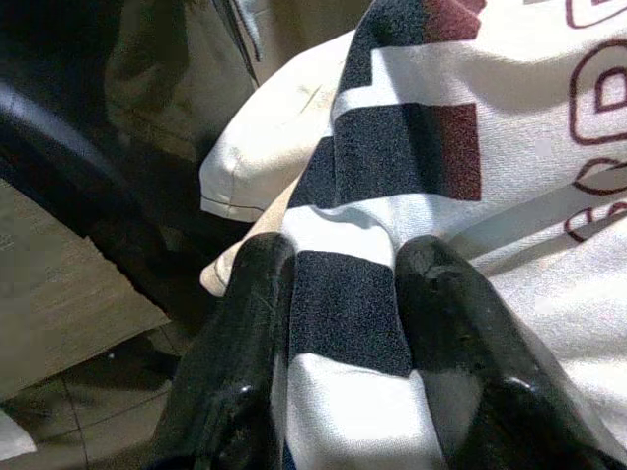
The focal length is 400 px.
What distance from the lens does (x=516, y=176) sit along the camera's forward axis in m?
0.09

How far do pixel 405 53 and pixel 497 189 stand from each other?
3.7 cm

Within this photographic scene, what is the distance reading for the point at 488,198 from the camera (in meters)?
0.09

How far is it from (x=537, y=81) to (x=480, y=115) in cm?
1.2

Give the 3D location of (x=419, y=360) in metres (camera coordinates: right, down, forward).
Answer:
(0.022, 0.026, 0.084)

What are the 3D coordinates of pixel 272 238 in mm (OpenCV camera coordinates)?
(-10, 1, 96)

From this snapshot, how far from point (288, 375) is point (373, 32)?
7.9cm

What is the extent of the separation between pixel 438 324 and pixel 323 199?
0.149 ft

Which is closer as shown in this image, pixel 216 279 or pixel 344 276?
pixel 344 276

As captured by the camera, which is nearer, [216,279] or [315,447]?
[315,447]

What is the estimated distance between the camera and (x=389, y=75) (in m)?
0.10

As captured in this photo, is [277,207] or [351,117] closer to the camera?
[351,117]

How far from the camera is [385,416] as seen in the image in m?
0.08

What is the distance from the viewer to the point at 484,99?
0.09m

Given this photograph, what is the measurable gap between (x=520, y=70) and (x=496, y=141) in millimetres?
15

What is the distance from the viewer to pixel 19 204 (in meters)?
0.18

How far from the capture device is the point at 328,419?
3.13 inches

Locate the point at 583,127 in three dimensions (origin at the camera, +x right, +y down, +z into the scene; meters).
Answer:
(0.056, -0.022, 0.083)

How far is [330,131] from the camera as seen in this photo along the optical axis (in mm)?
112

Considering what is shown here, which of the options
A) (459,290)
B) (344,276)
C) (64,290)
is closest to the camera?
(459,290)

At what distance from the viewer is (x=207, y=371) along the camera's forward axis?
2.37 inches

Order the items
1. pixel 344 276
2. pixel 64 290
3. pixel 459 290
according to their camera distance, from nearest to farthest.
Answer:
pixel 459 290 → pixel 344 276 → pixel 64 290
